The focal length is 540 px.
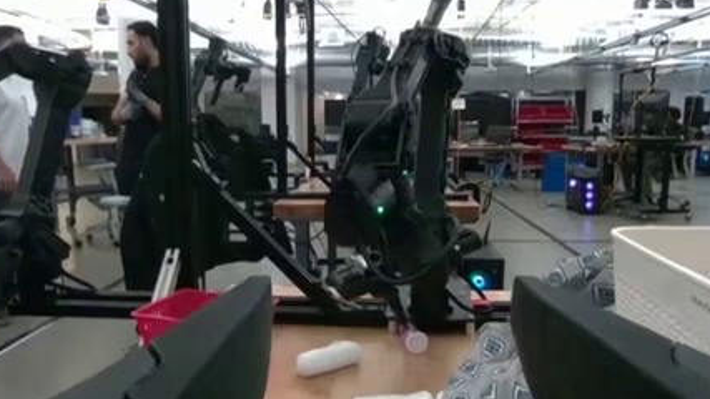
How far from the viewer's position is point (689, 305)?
23.4 cm

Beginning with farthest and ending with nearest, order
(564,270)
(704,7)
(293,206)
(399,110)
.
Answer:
(704,7) > (293,206) > (399,110) > (564,270)

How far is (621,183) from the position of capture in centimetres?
544.3

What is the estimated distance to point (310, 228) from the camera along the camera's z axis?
84.32 inches

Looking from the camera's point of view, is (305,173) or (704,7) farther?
(704,7)

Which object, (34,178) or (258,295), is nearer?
(258,295)

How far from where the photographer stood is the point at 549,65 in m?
5.46

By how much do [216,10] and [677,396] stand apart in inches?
205.48

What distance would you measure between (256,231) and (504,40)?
512.4 cm

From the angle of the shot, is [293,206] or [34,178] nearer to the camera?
[34,178]

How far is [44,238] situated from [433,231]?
23.46 inches

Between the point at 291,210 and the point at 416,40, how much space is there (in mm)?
1389

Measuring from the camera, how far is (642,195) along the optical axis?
527.3 cm

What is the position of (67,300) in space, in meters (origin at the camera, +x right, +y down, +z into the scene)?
(-0.447, 0.156, 0.827)

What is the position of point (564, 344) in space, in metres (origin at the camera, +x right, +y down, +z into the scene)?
(0.033, 0.023, 0.086)

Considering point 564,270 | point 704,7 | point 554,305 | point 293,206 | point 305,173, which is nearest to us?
point 554,305

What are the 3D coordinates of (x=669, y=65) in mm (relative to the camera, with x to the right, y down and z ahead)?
(3122, -1329, 5384)

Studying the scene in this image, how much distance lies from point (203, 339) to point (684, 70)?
21.026 feet

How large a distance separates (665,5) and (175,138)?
5756 millimetres

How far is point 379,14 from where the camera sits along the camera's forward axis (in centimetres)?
501.9

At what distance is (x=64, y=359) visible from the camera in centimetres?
251.0

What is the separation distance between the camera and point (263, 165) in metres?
2.67

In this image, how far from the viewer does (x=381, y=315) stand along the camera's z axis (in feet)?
2.52
